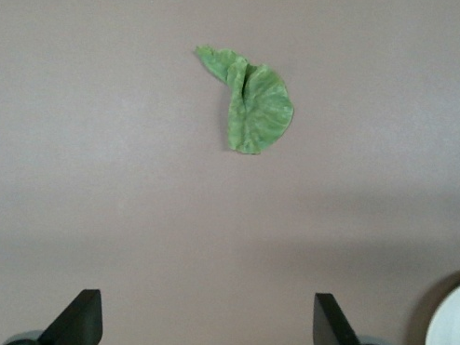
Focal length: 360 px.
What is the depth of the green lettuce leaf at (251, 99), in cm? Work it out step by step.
True span ≈ 12.1 cm
Endpoints: (235, 52), (268, 146)
Apparent span = √((268 - 235)² + (146 - 52)²) = 100 px
Depth = focal length × true span / apparent span = 360 × 12.1 / 100 = 43.6 cm
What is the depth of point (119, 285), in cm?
46.0
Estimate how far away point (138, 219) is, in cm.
45.6
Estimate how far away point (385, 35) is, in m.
0.439
